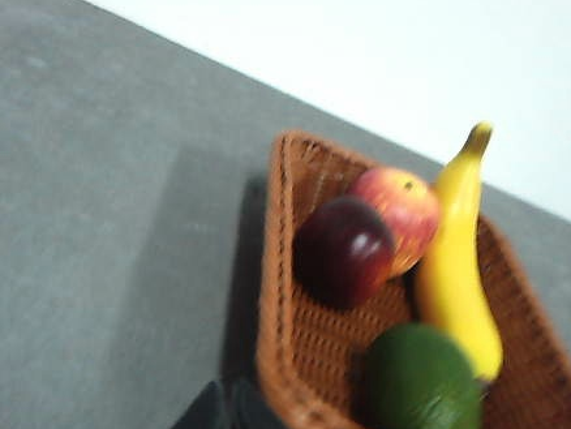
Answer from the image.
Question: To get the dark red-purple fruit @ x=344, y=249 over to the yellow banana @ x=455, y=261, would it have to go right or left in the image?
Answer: right

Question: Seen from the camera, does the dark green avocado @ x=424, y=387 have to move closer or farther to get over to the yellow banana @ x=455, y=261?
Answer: farther

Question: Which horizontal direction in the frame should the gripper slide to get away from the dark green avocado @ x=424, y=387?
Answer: left

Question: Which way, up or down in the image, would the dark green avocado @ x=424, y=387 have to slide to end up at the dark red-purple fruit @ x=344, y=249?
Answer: up

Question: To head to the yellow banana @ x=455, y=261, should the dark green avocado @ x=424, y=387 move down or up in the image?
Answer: up

